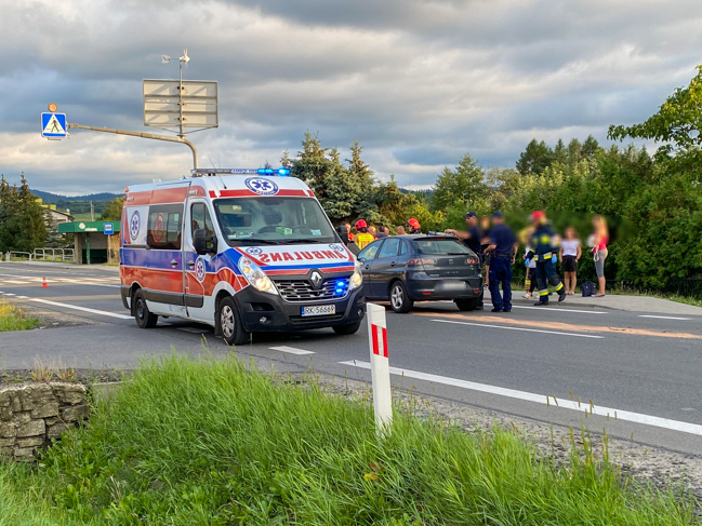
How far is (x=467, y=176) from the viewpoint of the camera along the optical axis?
69.2 metres

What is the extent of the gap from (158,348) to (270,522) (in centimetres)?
681

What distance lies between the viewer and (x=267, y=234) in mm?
11274

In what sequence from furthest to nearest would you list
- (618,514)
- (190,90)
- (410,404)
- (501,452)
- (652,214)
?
(190,90), (652,214), (410,404), (501,452), (618,514)

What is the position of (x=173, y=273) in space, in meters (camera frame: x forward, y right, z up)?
(12.49, -2.88, -0.18)

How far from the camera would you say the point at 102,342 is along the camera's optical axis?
1164 centimetres

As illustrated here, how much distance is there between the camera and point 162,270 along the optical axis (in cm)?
1282

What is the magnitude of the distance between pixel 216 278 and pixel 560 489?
8.01m

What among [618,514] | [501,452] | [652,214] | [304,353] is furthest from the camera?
[652,214]

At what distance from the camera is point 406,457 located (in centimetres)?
438

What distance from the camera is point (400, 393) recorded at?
612cm

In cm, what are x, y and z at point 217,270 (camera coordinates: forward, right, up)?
(1109, -192, -11)

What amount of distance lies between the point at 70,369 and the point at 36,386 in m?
0.52

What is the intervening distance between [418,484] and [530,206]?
28.1ft

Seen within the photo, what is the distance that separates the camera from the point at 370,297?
54.6 feet

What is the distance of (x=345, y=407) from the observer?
213 inches

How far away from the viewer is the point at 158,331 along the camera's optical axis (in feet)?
43.5

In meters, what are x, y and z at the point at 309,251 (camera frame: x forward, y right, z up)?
(11.02, -0.59, 0.17)

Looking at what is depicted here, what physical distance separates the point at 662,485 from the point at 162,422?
387cm

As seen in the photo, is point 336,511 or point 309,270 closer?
point 336,511

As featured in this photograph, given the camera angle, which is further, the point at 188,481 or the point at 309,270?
the point at 309,270

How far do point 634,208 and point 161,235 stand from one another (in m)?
8.40

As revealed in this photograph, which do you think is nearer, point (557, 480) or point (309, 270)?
point (557, 480)
